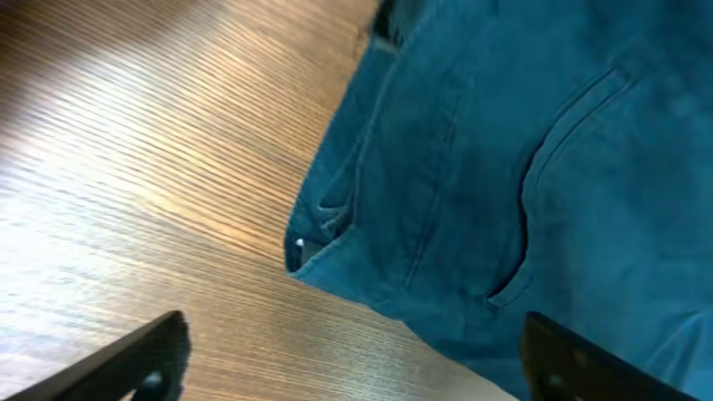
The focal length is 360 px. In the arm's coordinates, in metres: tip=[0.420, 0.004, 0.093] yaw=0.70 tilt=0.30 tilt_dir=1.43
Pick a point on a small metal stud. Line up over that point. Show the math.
Small metal stud: at (300, 244)
Where the gripper would land: (314, 221)
Offset right in the picture: about -0.007 m
Offset up in the picture: about -0.013 m
Picture right, in the arm's axes = (cos(yaw), sin(yaw)) = (cos(0.70), sin(0.70)) = (0.765, 0.644)
Picture up, in the arm's axes = (-sin(yaw), cos(yaw)) = (-0.644, 0.765)
Move = offset right * picture right + offset up * picture up = -0.007 * (0.765, 0.644) + (-0.013) * (-0.644, 0.765) = (0.003, -0.014) m
Goal = tip + move = (0.420, 0.004) + (0.003, -0.014) = (0.423, -0.010) m
Distance to move = sqrt(0.003^2 + (-0.014)^2) = 0.014 m
Already lined up (within 0.02 m)? 0.014 < 0.02, so yes
